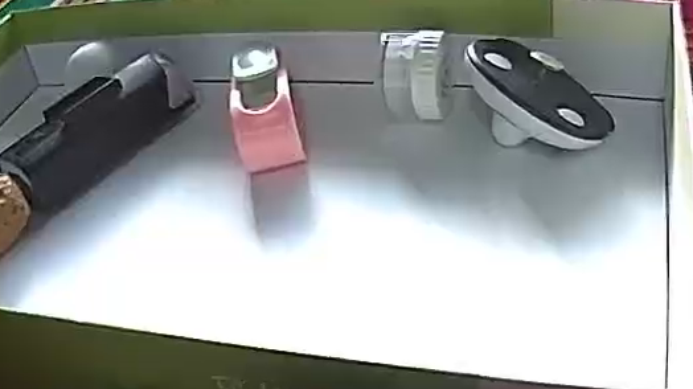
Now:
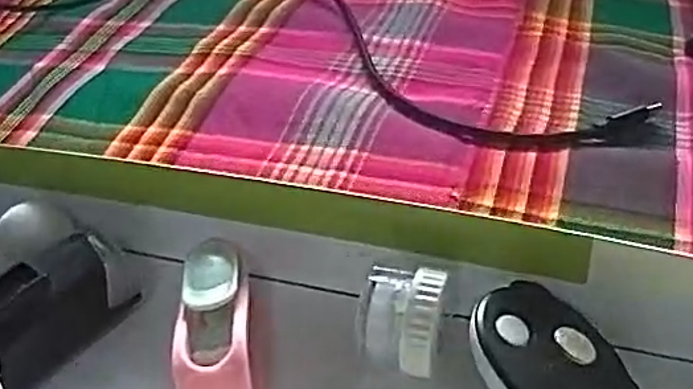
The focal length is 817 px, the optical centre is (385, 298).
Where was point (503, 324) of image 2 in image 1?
[490, 57]
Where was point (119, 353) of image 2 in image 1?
[180, 141]
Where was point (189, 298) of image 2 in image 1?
[239, 74]
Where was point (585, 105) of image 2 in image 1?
out of view
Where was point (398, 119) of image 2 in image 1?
out of view
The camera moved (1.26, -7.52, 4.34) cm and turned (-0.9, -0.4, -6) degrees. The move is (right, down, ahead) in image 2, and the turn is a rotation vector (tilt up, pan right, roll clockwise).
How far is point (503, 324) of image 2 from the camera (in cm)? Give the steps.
In image 1: (490, 57)
Lens distortion: too large to triangulate
Depth by eye ≈ 17.8 cm
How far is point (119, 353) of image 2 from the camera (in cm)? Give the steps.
In image 1: (180, 141)
Lens distortion: too large to triangulate
Depth by eye ≈ 20.7 cm
